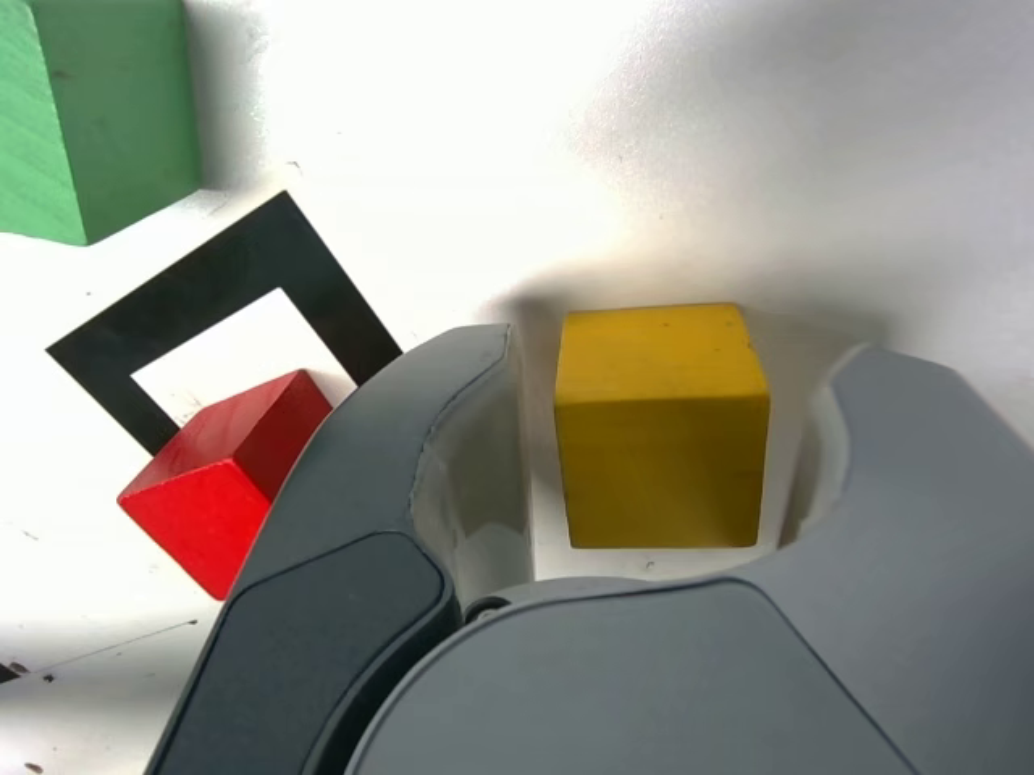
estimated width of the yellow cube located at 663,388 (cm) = 3.7
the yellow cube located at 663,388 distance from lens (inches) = 4.6
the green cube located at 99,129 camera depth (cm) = 11.4
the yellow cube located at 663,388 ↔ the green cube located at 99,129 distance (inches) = 4.5
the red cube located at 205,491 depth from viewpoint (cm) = 14.9
